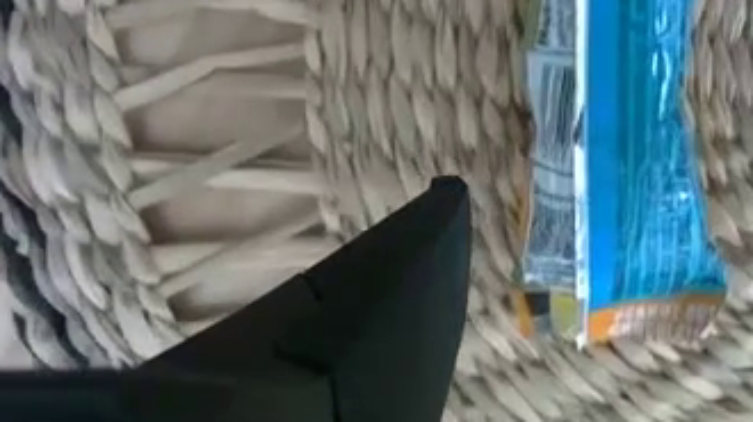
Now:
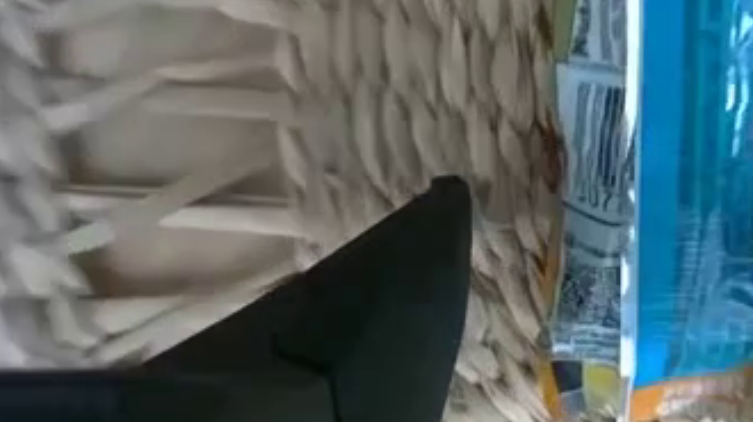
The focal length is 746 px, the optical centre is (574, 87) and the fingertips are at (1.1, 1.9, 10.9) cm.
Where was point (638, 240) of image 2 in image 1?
[589, 190]
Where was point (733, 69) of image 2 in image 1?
[657, 51]
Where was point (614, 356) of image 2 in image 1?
[572, 283]
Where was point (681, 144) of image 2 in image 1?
[617, 109]
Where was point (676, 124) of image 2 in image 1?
[613, 93]
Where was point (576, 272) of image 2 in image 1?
[541, 215]
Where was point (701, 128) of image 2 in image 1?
[633, 96]
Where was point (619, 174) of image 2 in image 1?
[572, 134]
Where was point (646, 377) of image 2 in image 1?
[599, 301]
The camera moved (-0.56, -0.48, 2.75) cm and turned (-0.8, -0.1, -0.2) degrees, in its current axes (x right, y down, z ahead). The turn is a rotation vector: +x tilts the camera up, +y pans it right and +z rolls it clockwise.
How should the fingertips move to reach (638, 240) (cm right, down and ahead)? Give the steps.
Match in image 1: (589, 190)
Lens distortion: small
With the camera's turn undone = (589, 190) rotated by (0.8, 0.1, 0.2) degrees = (590, 179)
Disparity in y = 179 - 240 = -61 px
Pixels from centre = 179 - 87 = 92 px
Depth = (focal length * move down - pixels from centre * move ahead) / disparity = (746 * (-0.48) - 92 * 2.75) / (-61) = (-358.08 - 253) / (-61) = -611.08 / (-61) = 10.0 cm
Right of the camera = (x - centre x) * depth / focal length = (638 - 574) * 10.0 / 746 = 0.9 cm
Down from the camera = (y - centre y) * depth / focal length = (240 - 87) * 10.0 / 746 = 2.1 cm
Offset = (right, down, depth) - fingertips = (0.9, 2.1, 10.0) - (1.1, 1.9, 10.9) = (-0.2, 0.2, -0.9) cm
If I closed now, would that point be between the fingertips? yes
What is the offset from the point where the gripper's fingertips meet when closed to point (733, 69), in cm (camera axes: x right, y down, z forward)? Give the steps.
Match in image 1: (657, 51)
Lens distortion: small
With the camera's turn undone = (657, 51) rotated by (0.8, 0.1, 0.2) degrees = (659, 41)
Disparity in x = 659 - 733 = -74 px
Pixels from centre = 659 - 574 = 85 px
Depth = (focal length * move right - pixels from centre * move ahead) / disparity = (746 * (-0.56) - 85 * 2.75) / (-74) = (-417.76 - 233.75) / (-74) = -651.51 / (-74) = 8.8 cm
Right of the camera = (x - centre x) * depth / focal length = (733 - 574) * 8.8 / 746 = 1.9 cm
Down from the camera = (y - centre y) * depth / focal length = (69 - 87) * 8.8 / 746 = -0.2 cm
Offset = (right, down, depth) - fingertips = (1.9, -0.2, 8.8) - (1.1, 1.9, 10.9) = (0.8, -2.1, -2.1) cm
If I closed now, would that point be between the fingertips? no
